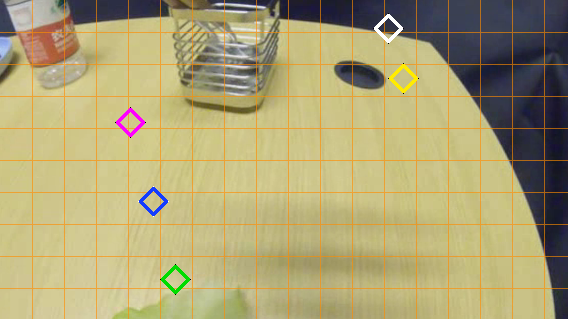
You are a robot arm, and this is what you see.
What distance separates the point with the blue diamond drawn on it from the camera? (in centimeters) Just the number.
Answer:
20.9
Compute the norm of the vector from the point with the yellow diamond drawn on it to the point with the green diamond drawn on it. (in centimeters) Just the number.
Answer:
34.8
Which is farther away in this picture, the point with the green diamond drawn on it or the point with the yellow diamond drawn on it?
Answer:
point with the yellow diamond drawn on it
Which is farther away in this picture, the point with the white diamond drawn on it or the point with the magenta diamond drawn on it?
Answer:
point with the white diamond drawn on it
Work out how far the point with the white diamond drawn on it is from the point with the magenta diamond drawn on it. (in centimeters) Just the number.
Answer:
55.5
